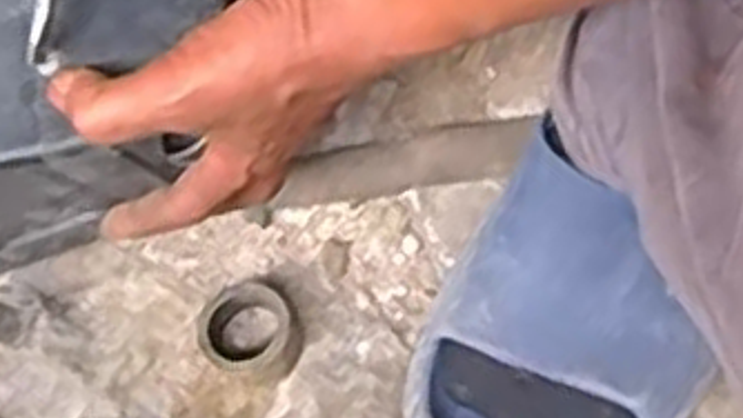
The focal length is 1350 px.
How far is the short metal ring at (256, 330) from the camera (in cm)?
61.6
